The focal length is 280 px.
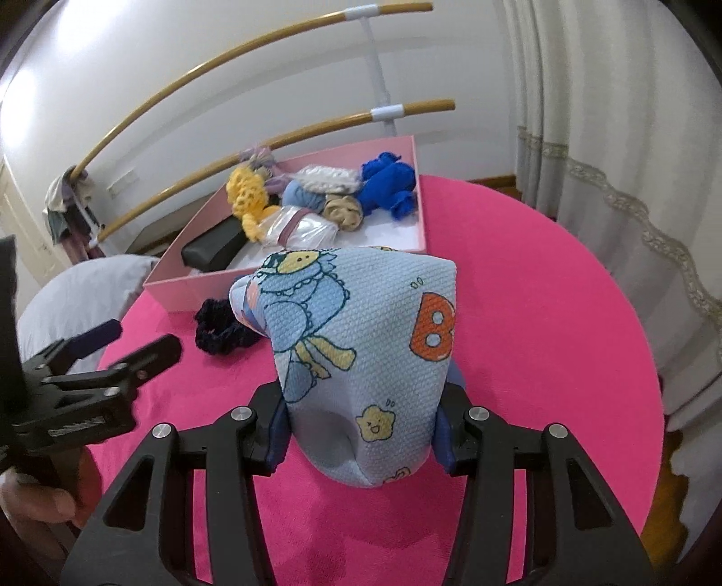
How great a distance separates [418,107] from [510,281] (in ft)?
3.297

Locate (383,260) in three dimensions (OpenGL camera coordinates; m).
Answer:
(0.008, 0.010, -0.090)

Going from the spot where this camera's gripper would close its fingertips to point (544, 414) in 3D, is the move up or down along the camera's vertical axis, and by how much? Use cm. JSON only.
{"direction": "down", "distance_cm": 3.2}

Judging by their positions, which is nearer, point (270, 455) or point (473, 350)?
point (270, 455)

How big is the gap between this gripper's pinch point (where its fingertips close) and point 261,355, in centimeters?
9.8

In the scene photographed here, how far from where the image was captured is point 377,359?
3.11 inches

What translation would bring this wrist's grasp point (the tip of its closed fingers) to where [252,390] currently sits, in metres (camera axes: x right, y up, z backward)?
(-0.075, -0.033, -0.046)

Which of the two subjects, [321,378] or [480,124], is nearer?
[321,378]

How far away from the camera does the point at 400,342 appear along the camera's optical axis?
8.2cm

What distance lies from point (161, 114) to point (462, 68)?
5.189ft

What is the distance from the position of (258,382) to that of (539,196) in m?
1.424

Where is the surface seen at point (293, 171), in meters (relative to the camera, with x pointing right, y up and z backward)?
(-0.094, 0.172, -0.368)

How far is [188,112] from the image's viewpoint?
3.380ft

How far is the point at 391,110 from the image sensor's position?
90.7 cm

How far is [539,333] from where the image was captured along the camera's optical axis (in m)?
0.152

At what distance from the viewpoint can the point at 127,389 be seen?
103 mm

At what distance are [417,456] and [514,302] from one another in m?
0.135

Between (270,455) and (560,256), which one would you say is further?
(560,256)

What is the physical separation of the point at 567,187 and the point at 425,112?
0.667 metres

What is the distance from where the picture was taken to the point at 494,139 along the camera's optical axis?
4.183ft

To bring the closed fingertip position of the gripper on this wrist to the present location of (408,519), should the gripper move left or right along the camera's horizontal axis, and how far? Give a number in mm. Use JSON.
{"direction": "right", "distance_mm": 23}

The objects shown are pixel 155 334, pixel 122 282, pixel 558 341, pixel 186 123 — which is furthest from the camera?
pixel 186 123

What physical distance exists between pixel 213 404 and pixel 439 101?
1.168 metres

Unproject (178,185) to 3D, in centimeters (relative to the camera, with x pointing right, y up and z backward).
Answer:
(-83.6, 48.7, -103.1)

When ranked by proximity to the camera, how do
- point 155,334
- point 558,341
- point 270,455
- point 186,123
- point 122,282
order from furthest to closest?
point 186,123
point 122,282
point 155,334
point 558,341
point 270,455

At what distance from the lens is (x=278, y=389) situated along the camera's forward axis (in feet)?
0.298

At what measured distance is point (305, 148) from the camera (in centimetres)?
129.1
